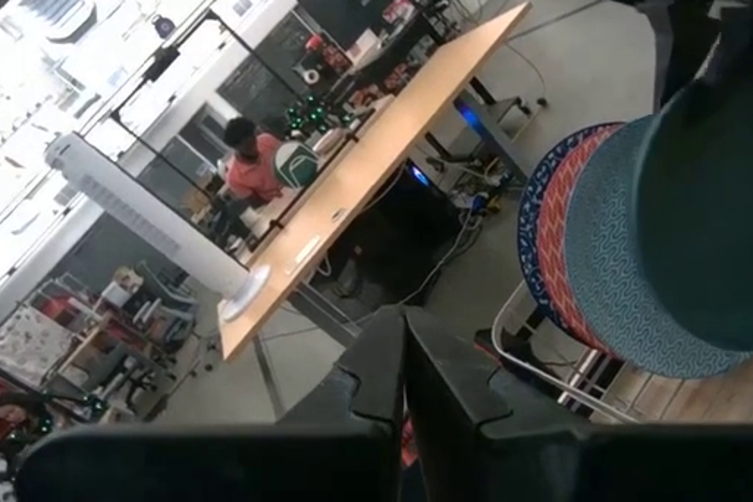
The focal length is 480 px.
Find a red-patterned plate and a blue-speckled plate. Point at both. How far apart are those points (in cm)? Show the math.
Red-patterned plate: at (552, 220), depth: about 37.8 cm
Blue-speckled plate: at (630, 323), depth: about 36.9 cm
Difference across the image: about 9.9 cm
Depth difference = 37.8 - 36.9 = 0.9 cm
Straight-line distance = sqrt(difference across the image^2 + depth difference^2) = sqrt(9.9^2 + 0.9^2) = 9.9 cm
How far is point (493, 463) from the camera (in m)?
0.054
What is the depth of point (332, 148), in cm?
254.7
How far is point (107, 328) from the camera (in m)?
4.581
